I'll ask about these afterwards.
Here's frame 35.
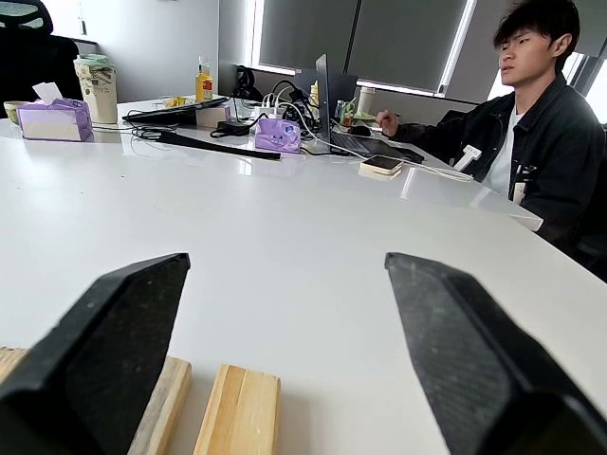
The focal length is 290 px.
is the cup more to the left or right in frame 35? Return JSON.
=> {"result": "left"}
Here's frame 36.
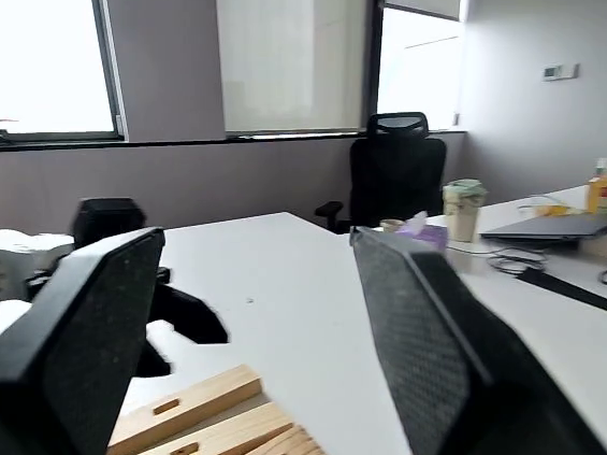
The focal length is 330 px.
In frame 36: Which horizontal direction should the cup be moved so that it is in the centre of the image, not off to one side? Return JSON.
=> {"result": "left"}
